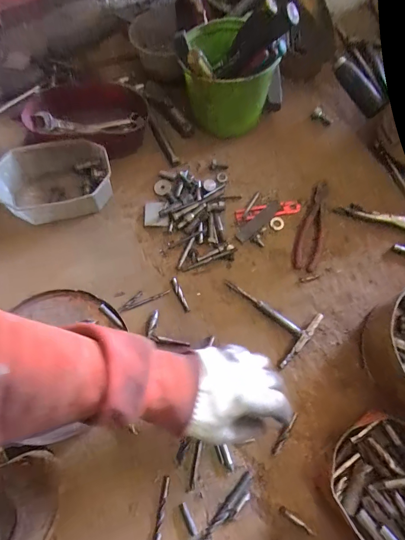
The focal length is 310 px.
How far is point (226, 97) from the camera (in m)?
0.499
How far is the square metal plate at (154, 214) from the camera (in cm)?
54.5
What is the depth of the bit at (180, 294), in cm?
49.2
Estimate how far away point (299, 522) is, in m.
0.387
